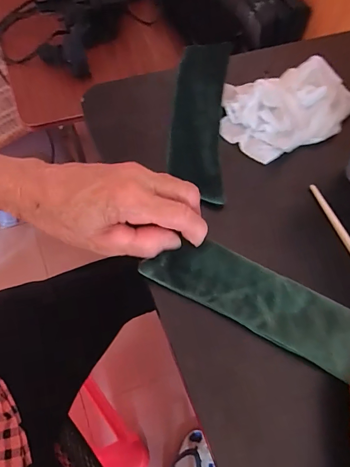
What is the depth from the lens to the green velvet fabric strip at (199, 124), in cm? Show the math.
Edge pixels: (212, 43), (205, 202)
Physical size across the line of sight: about 16.3 cm
Apparent size = sqrt((212 - 205)^2 + (202 - 43)^2) = 159 px
Focal length: about 350 px
Depth = focal length * physical size / apparent size = 350 * 16.3 / 159 = 35.9 cm
